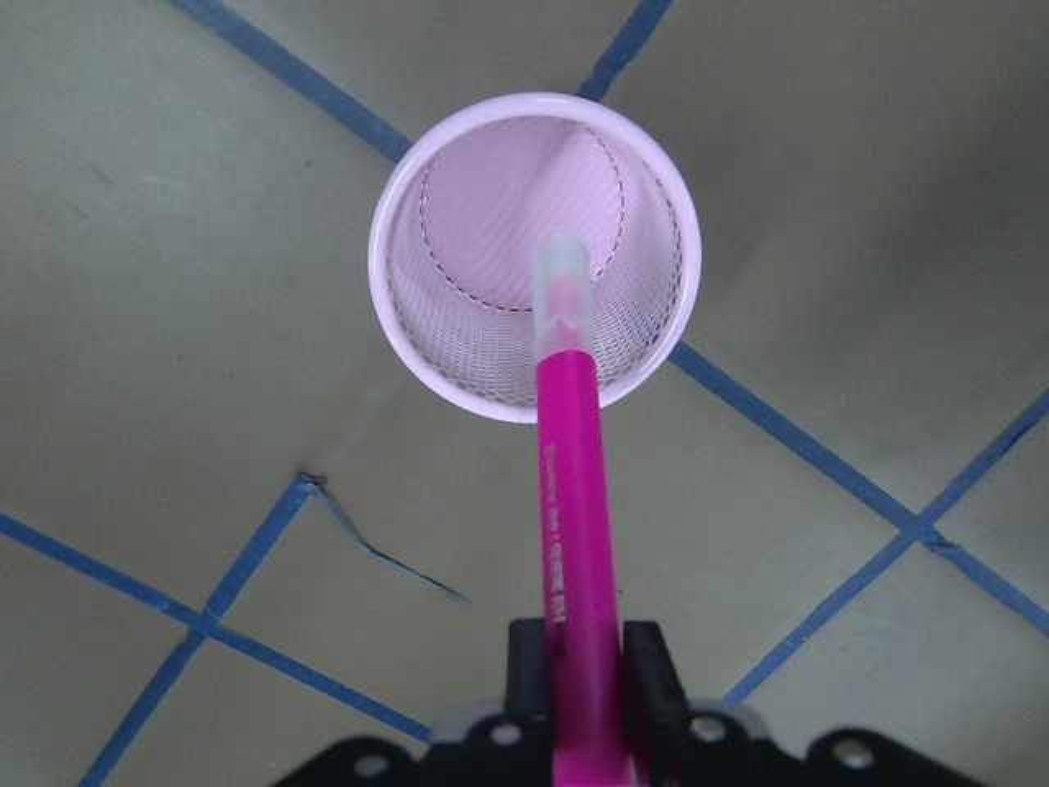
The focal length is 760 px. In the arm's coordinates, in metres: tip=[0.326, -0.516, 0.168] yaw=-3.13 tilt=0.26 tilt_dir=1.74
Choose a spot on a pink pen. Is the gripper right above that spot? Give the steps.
Pink pen: at (592, 755)
Going straight down, the gripper lands at: (585, 673)
Gap right in the image ≈ -0.002 m
Gap up in the image ≈ 0.001 m
Image right, in the arm's axes = (cos(yaw), sin(yaw)) = (cos(-3.13), sin(-3.13)) = (-1.000, -0.012)
Image up, in the arm's axes = (-sin(yaw), cos(yaw)) = (0.012, -1.000)
Move = gap right × image right + gap up × image up = -0.002 × (-1.000, -0.012) + 0.001 × (0.012, -1.000) = (0.002, -0.001) m
New position = tip + move = (0.326, -0.516) + (0.002, -0.001) = (0.328, -0.517) m
Length of the move = √(0.002² + (-0.001)²) = 0.002 m
Lined up (within 0.02 m)? 0.002 < 0.02, so yes
